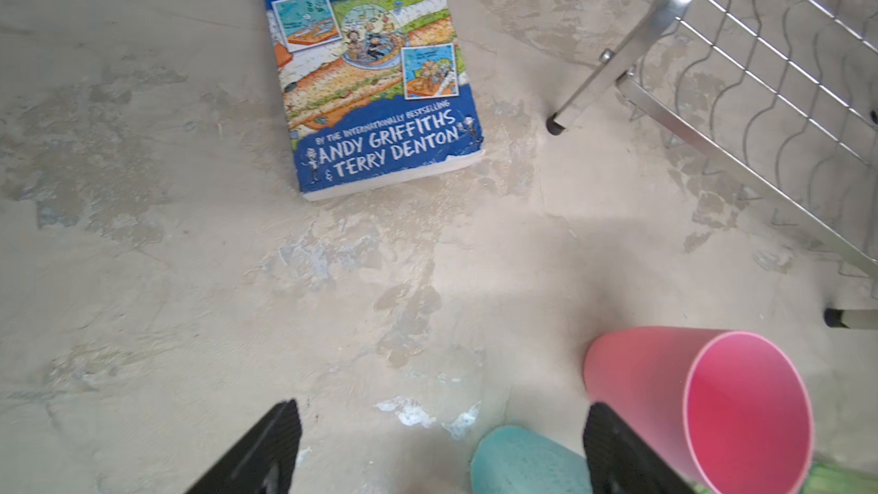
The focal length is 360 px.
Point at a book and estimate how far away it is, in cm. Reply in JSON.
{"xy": [381, 112], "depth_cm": 24.8}
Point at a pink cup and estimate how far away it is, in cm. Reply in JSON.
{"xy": [706, 390], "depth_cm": 24.1}
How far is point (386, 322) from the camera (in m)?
0.252
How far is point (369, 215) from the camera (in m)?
0.262
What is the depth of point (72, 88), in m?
0.239
